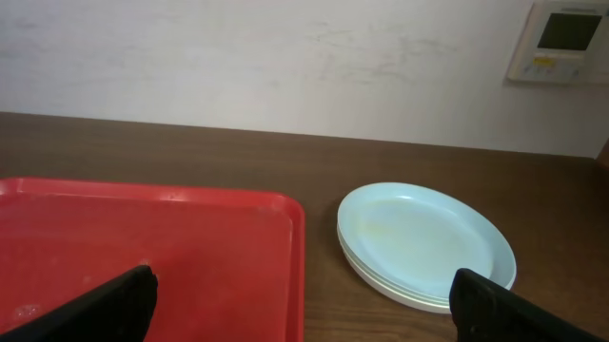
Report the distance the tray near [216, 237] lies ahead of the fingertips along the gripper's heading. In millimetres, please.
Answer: About 212 millimetres, forward only.
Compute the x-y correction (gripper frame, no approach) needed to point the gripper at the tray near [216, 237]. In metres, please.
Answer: Move 0.097 metres to the left and 0.143 metres down.
